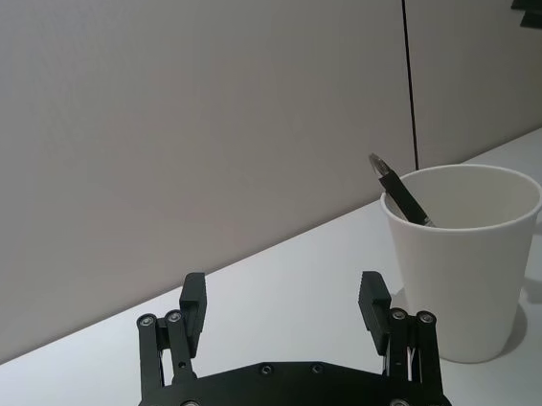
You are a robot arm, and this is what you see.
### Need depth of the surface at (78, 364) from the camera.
34 centimeters from the camera.

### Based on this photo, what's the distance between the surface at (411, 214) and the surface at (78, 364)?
They're about 32 centimeters apart.

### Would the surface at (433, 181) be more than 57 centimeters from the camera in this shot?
no

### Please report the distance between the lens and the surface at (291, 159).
Around 43 centimeters.

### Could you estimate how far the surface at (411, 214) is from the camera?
About 24 centimeters.

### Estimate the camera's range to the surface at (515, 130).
It's 56 centimeters away.

